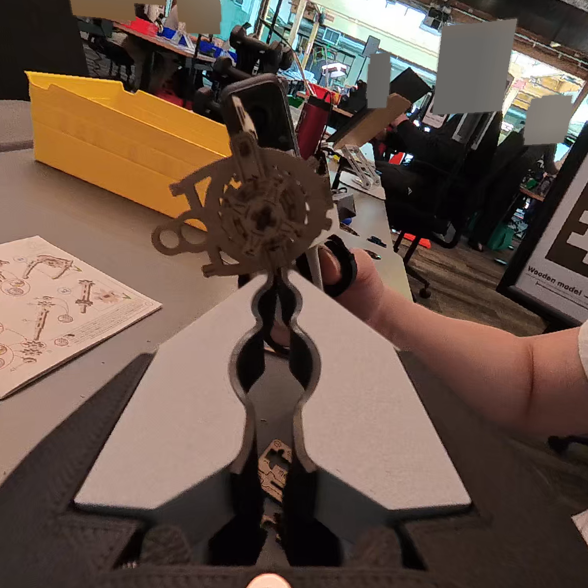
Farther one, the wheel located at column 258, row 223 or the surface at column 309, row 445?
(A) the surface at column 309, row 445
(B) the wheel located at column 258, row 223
B
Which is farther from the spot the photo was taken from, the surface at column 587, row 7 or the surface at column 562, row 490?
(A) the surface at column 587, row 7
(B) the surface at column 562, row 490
A
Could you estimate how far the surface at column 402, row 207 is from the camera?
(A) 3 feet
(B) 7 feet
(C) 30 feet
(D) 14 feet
B
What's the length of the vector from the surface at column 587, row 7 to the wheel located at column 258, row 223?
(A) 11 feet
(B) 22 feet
B
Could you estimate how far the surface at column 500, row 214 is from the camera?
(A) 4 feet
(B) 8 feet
B
